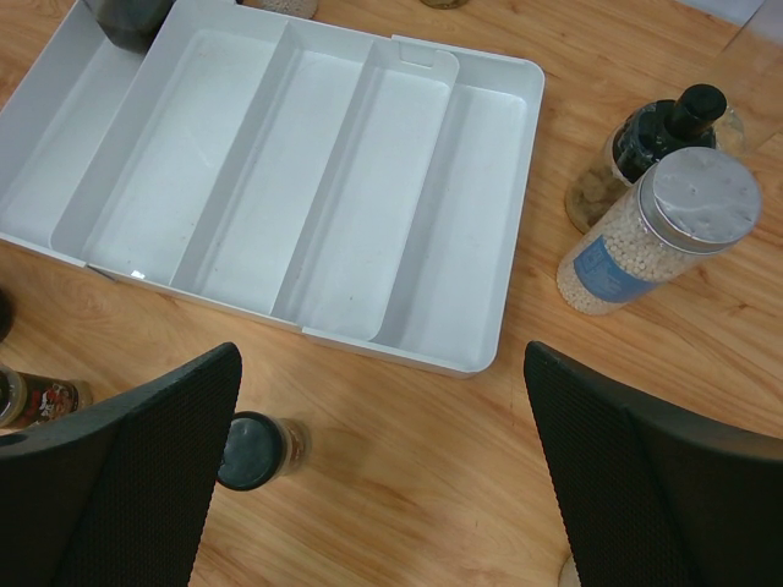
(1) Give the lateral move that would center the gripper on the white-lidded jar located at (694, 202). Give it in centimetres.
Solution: Right 15.9 cm
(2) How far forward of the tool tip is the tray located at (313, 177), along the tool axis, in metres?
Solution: 0.259 m
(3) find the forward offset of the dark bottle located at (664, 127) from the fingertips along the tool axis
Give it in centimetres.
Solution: 18.5 cm
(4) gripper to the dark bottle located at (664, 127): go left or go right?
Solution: Right
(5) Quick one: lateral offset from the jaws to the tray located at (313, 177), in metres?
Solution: Left 0.062 m
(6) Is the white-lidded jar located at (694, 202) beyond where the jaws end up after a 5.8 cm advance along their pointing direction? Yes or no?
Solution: Yes
